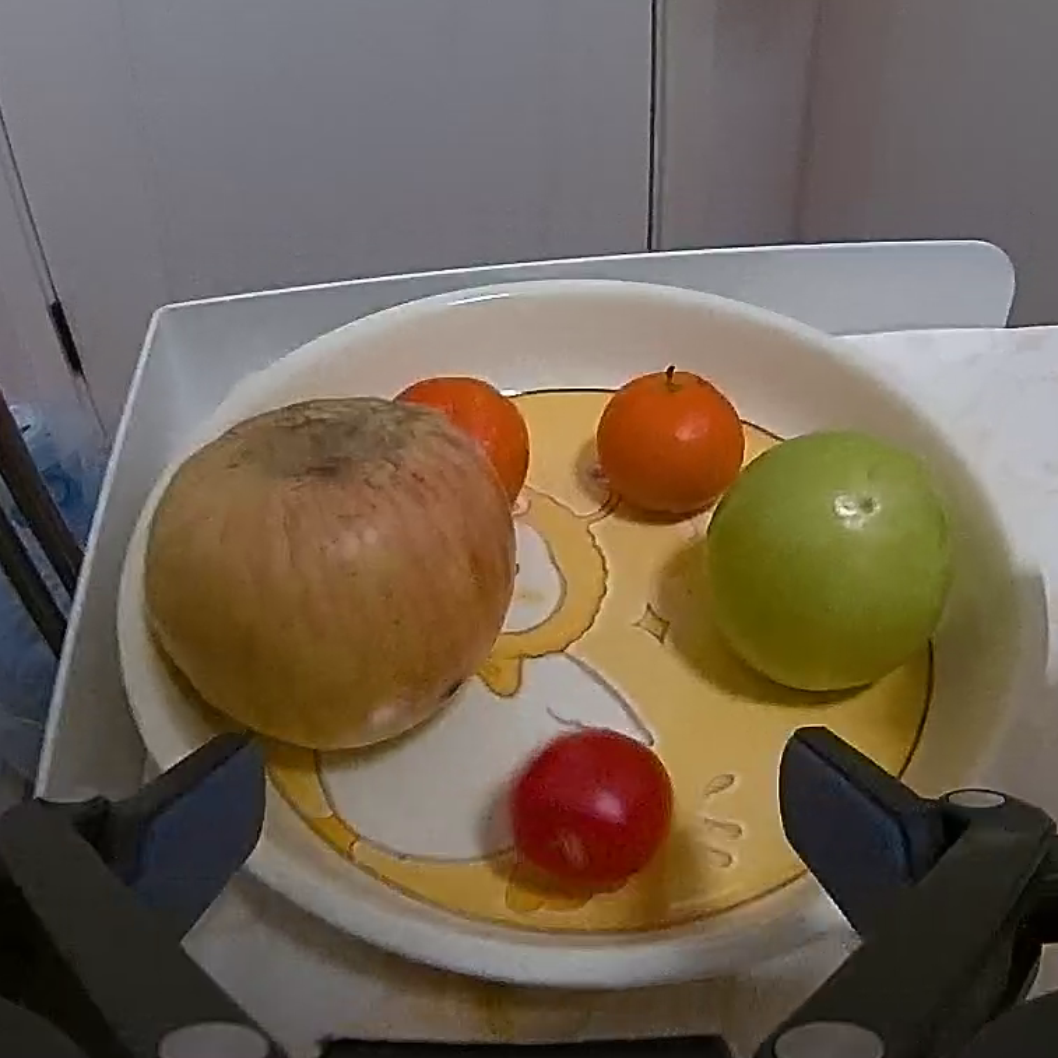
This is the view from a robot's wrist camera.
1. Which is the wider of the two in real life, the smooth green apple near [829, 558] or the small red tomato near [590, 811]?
the smooth green apple
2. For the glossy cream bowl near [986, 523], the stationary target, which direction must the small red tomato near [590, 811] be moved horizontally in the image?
right
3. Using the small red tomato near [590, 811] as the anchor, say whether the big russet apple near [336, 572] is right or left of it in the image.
left
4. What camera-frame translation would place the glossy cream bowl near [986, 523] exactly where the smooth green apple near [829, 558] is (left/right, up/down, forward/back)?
0.049 meters to the left / 0.006 meters down / 0.032 meters back
